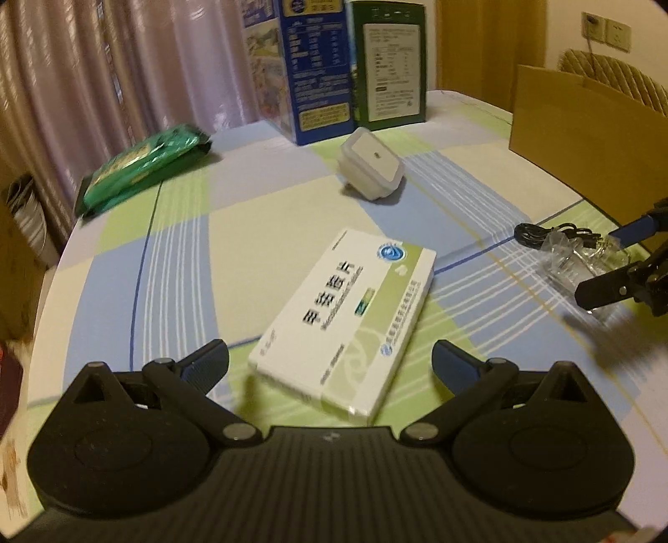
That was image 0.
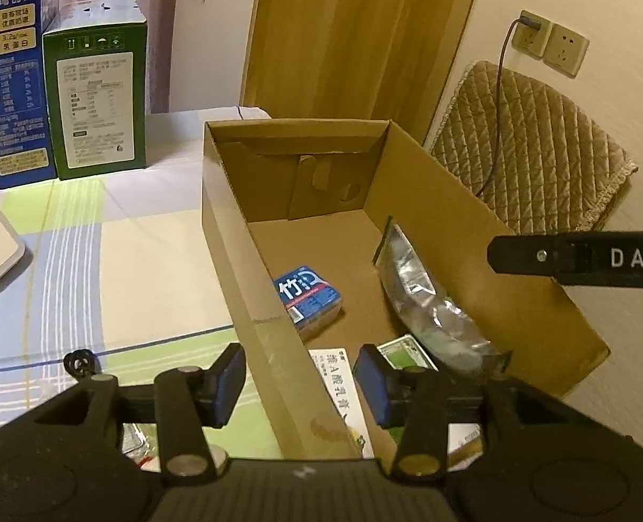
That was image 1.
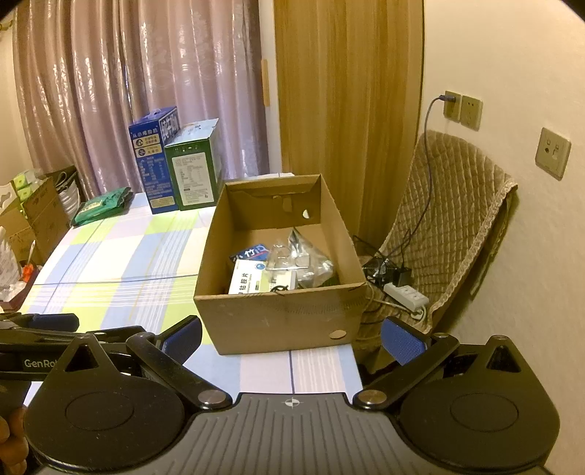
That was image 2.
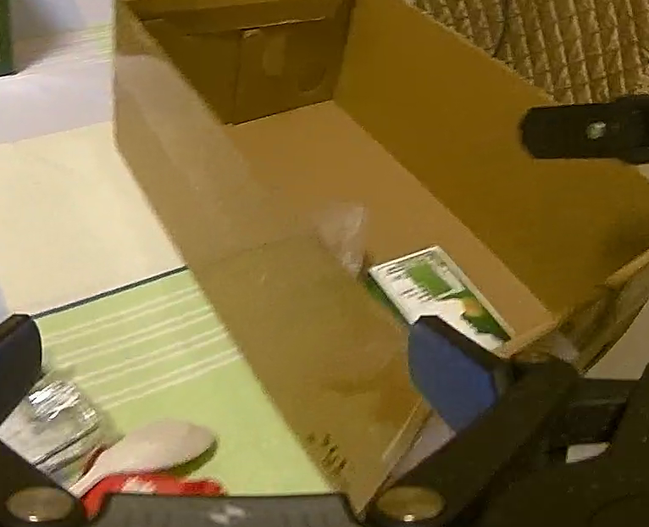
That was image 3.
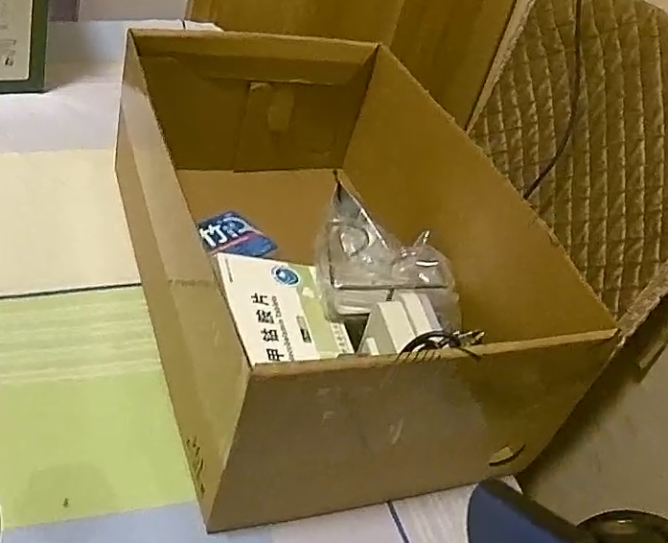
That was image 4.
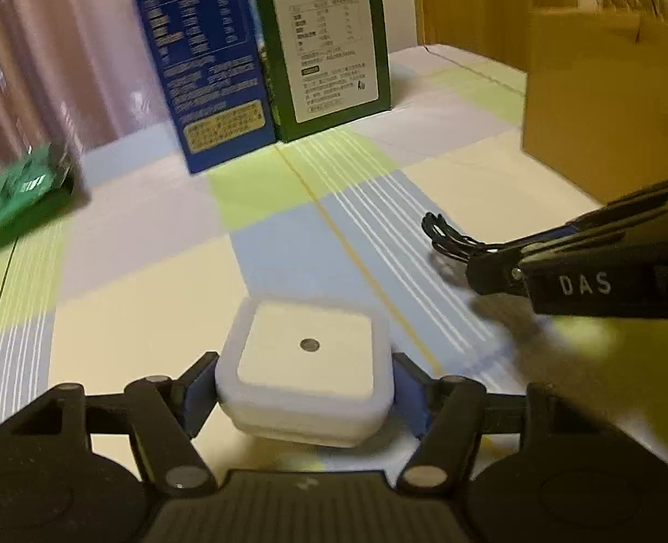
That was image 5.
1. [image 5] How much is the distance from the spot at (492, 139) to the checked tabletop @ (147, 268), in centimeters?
Approximately 31.6 cm.
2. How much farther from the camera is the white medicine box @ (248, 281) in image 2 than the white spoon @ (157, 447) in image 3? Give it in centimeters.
14.4 cm.
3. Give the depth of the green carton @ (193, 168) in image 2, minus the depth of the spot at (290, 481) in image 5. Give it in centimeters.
61.3 cm.
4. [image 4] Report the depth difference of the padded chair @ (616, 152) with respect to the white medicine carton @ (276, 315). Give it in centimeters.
Approximately 42.7 cm.
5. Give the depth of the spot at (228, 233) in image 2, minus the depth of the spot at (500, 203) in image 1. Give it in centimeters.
-16.2 cm.
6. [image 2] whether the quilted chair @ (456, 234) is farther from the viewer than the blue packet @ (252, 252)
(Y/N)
Y.
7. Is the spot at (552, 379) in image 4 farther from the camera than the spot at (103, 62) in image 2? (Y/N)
N.
